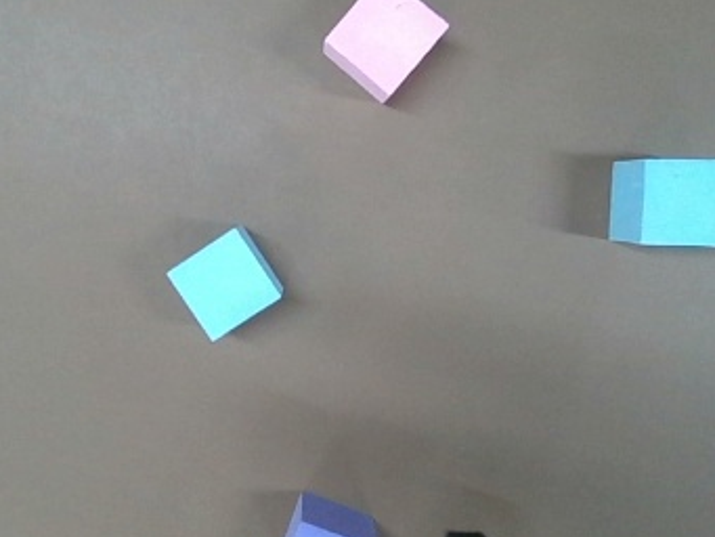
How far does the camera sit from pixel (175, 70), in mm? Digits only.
618

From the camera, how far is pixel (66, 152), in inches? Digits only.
24.4

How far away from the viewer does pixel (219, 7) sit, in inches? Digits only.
24.3

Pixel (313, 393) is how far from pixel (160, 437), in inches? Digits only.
5.1

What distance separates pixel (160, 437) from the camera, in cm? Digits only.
64.3

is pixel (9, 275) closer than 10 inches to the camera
No

